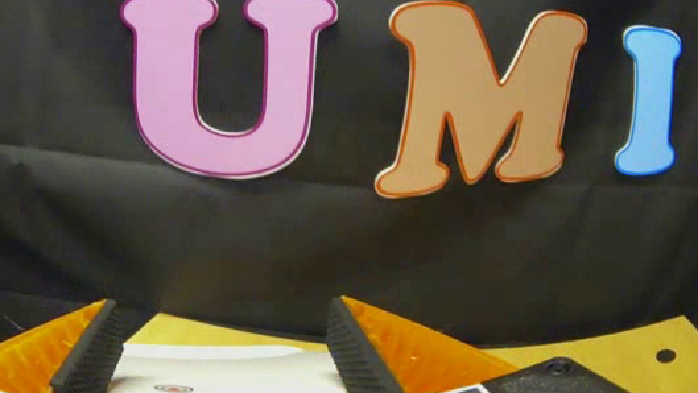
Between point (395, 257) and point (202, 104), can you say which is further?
point (395, 257)

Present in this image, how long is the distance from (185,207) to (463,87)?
0.46 meters

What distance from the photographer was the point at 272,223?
0.63 meters

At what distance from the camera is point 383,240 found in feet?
2.14

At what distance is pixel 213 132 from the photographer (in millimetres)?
565

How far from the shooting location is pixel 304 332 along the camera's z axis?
0.74 m

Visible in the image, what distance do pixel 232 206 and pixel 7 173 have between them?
39.3 cm

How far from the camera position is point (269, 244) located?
647 millimetres

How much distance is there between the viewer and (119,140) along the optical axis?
55.9 centimetres

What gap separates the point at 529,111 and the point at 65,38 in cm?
73.2

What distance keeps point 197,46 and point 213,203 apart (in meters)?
0.27

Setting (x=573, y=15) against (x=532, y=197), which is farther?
(x=532, y=197)

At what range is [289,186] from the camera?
23.86 inches

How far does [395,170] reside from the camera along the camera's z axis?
0.60m

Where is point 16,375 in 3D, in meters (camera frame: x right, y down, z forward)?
(-0.078, 0.061, 0.075)

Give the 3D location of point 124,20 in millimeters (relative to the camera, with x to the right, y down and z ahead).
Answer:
(-318, -284, 487)

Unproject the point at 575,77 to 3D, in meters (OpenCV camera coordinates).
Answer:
(0.372, -0.179, 0.572)

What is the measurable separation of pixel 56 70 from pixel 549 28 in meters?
0.77

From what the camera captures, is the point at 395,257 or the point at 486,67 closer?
the point at 486,67

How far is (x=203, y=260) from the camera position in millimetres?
661

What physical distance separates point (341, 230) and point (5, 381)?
0.57m
